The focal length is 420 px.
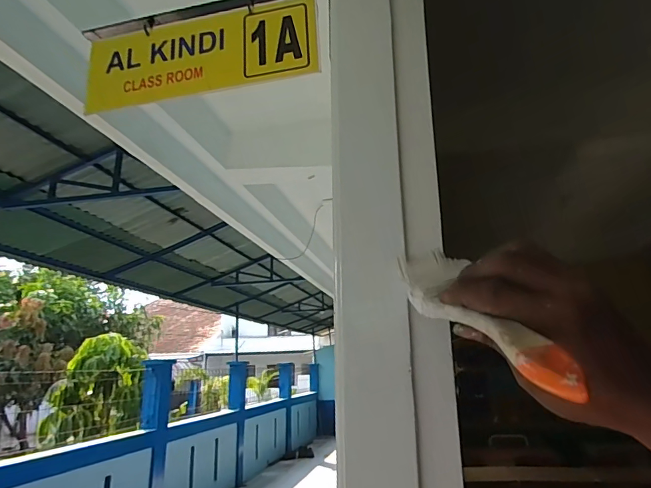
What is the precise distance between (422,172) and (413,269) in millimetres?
103

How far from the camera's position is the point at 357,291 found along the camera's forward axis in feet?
1.244

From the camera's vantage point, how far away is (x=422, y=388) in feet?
1.147

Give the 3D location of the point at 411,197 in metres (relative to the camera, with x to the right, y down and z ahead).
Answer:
(0.085, -0.044, 0.400)

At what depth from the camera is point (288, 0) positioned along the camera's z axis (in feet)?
1.735

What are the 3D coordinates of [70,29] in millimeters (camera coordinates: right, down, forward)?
(-1156, -979, 2049)

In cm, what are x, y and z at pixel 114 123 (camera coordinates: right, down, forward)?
(-120.7, -68.9, 254.6)

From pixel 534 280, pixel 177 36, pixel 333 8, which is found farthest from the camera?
pixel 177 36

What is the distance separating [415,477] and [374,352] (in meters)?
0.103

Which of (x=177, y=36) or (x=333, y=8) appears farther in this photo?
(x=177, y=36)

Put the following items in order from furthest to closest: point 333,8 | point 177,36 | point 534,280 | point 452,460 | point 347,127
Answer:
point 177,36, point 333,8, point 347,127, point 452,460, point 534,280

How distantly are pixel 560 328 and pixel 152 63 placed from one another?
0.553m

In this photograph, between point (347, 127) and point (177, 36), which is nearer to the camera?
point (347, 127)

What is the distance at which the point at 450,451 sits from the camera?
12.99 inches

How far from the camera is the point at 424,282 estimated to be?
0.337 meters

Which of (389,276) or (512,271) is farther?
(389,276)

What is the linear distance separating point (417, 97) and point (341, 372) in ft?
0.922

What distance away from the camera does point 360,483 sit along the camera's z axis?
0.335 meters

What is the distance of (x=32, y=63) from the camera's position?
1928 millimetres

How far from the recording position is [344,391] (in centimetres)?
35.7

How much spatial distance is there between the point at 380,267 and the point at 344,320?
5.8 centimetres

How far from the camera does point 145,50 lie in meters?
0.563

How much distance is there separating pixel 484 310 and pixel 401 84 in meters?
0.271
